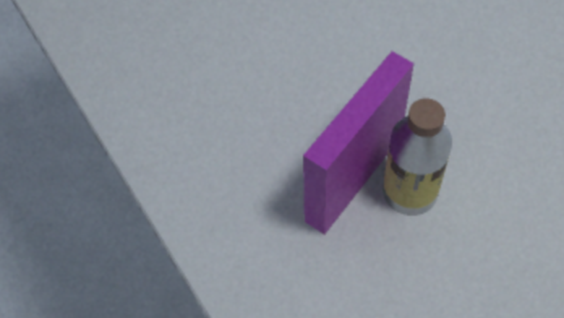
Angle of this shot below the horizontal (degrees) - 60 degrees
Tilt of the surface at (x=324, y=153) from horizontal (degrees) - 1 degree
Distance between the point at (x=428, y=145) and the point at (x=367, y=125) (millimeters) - 54 millimetres
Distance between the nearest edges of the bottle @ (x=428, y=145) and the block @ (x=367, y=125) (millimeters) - 13 millimetres
